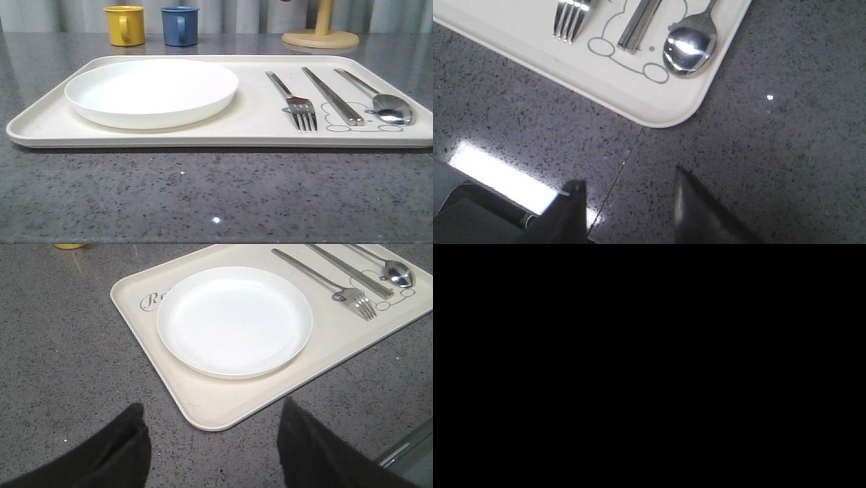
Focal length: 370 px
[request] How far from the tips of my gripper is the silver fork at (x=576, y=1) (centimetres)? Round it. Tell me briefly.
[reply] The fingertips are 21 cm from the silver fork at (x=576, y=1).
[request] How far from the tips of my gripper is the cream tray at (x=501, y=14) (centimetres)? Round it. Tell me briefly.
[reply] The fingertips are 23 cm from the cream tray at (x=501, y=14).
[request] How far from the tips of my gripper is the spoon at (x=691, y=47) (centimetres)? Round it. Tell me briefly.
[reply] The fingertips are 18 cm from the spoon at (x=691, y=47).
